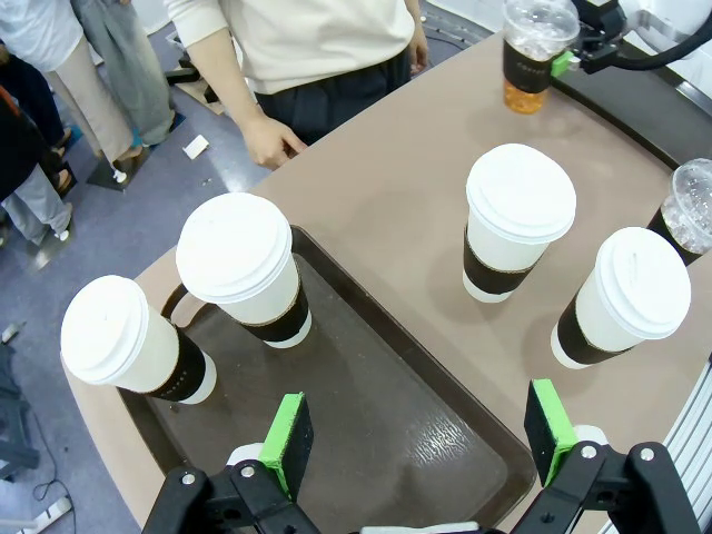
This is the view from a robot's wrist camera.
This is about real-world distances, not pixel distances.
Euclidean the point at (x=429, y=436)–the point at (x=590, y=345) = 17.3 centimeters
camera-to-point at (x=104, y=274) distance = 158.0 centimeters
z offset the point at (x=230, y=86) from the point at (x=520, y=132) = 10.3 centimeters
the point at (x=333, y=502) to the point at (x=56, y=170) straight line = 243.4 centimeters
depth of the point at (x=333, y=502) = 34.5 centimeters
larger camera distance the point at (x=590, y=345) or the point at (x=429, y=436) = the point at (x=429, y=436)
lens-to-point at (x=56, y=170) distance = 184.7 centimeters
